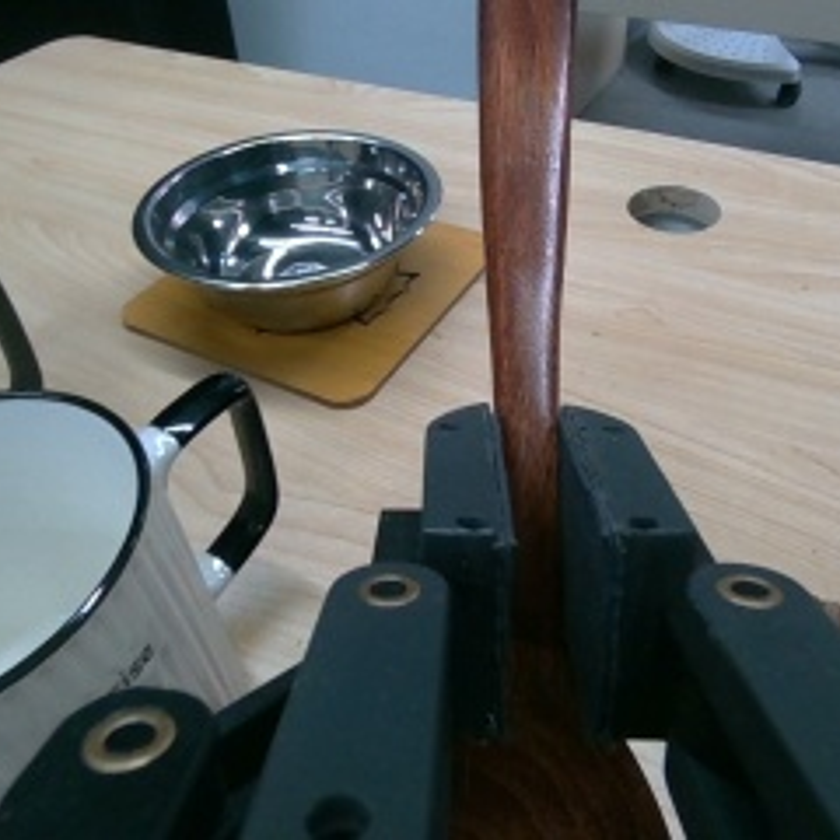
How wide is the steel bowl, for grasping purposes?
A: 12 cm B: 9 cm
A
